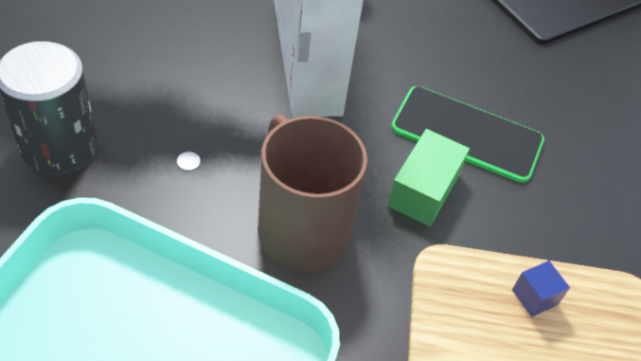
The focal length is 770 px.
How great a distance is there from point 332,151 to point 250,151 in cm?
12.4

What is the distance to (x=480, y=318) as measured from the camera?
570mm

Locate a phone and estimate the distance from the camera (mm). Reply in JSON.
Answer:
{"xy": [471, 130], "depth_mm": 835}

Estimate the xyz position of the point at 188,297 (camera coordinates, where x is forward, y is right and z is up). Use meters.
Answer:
(0.682, -0.116, -0.104)

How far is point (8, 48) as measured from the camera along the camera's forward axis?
0.855m

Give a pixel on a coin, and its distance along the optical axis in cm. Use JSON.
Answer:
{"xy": [188, 161], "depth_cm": 77.8}

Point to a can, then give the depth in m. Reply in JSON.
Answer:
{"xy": [47, 106], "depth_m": 0.680}

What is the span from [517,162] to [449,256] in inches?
9.76

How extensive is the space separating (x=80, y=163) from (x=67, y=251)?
0.322 ft

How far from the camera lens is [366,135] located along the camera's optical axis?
0.826m

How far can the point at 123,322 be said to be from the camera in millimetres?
661

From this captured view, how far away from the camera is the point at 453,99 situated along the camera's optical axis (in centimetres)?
87.3

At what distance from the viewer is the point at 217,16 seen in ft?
3.021

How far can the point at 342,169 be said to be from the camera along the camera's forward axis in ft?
2.342

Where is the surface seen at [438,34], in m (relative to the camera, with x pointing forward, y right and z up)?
(0.940, 0.143, 0.177)

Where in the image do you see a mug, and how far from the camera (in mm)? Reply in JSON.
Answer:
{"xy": [312, 170], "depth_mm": 735}

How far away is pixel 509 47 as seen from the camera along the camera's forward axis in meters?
0.937

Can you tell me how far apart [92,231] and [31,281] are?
2.77 inches
